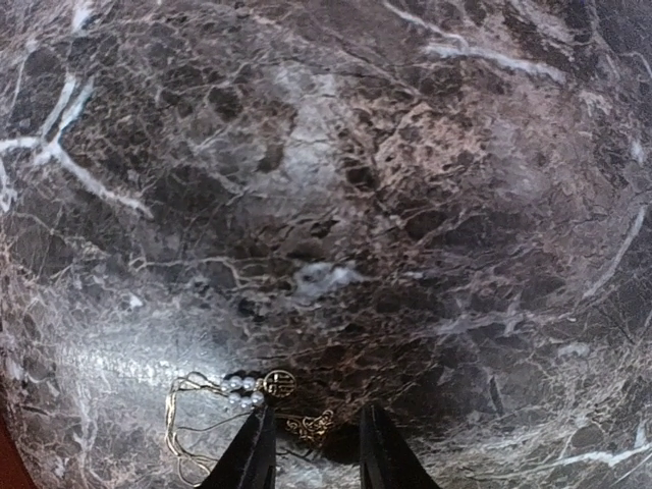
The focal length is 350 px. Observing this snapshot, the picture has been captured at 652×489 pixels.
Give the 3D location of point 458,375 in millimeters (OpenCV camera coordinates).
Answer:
(42, 38, 93)

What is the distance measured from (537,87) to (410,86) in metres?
0.041

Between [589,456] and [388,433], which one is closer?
[388,433]

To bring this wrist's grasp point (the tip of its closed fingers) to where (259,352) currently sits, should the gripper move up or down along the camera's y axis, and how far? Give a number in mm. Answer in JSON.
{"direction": "up", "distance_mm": 22}

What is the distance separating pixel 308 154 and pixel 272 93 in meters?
0.019

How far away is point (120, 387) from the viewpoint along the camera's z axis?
0.096 m

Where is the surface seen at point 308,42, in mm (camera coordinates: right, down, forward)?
(-2, -54, 83)

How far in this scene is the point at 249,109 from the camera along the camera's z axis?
86 mm

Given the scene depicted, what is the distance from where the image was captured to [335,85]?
0.277 ft

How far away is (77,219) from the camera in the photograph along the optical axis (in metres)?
0.090

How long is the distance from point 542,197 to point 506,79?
35 millimetres

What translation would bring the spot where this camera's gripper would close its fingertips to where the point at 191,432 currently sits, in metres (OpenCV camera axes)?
(-0.041, 0.009, 0.004)

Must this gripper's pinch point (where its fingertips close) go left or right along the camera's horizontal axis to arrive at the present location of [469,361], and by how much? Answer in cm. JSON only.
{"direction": "right", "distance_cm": 4.4}

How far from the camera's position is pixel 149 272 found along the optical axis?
9.1cm

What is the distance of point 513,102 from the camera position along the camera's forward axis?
83 mm

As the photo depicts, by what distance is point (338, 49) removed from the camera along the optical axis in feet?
0.273

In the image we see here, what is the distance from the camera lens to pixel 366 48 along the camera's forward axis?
8.3cm

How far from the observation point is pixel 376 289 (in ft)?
0.296

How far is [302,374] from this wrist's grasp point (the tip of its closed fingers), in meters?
0.016

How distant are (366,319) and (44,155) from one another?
0.114 metres

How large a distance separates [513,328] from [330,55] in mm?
93

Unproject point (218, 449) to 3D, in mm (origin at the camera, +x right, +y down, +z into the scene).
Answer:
(-32, 67, 98)

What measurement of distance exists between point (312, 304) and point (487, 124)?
0.225 feet
